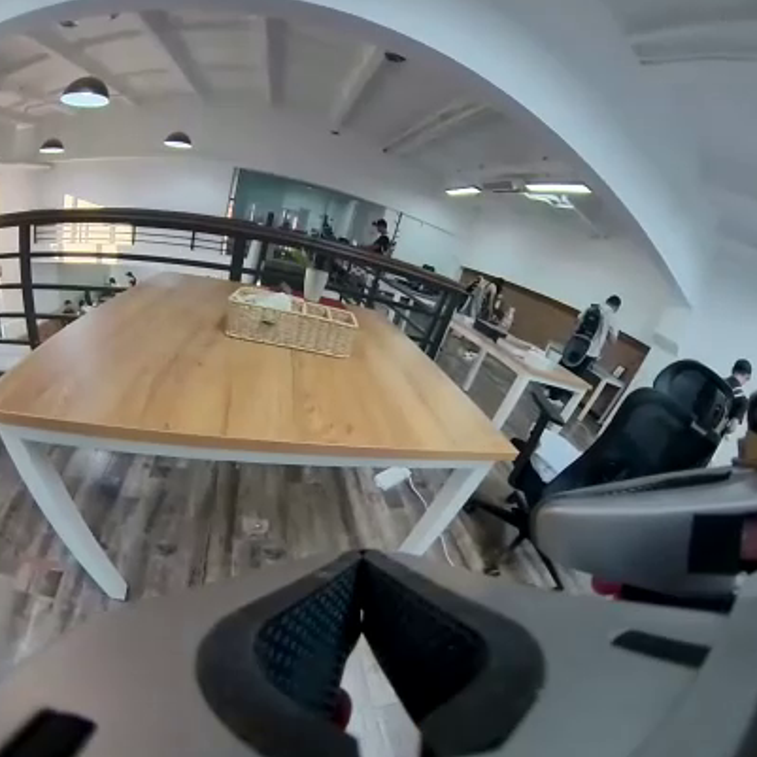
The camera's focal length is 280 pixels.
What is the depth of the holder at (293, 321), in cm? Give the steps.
True span ~ 29.4 cm
Edges: (228, 309), (354, 334)
Apparent span = sqrt((354 - 228)**2 + (334 - 309)**2) = 128 px
Distance from the camera = focal length * true span / apparent span = 280 * 29.4 / 128 = 64.3 cm
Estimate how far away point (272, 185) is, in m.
4.726
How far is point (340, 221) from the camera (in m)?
5.432
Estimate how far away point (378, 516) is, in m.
1.263
